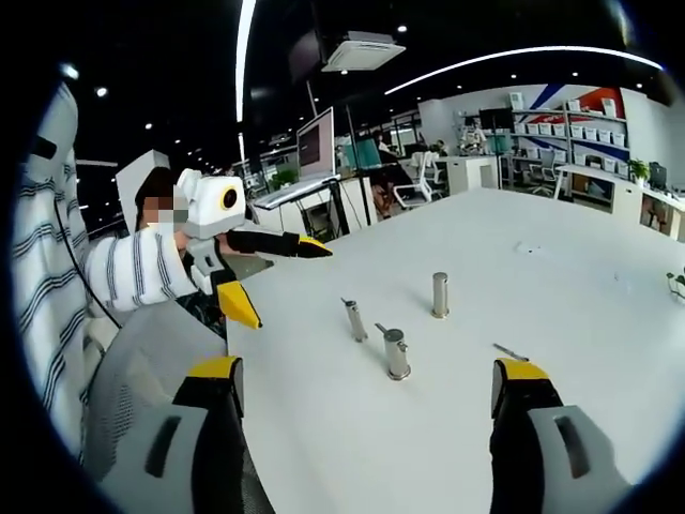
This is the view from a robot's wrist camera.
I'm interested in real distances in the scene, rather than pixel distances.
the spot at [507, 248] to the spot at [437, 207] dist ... 42.0 centimetres.
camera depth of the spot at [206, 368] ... 7.8 centimetres.
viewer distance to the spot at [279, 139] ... 452.0 centimetres.
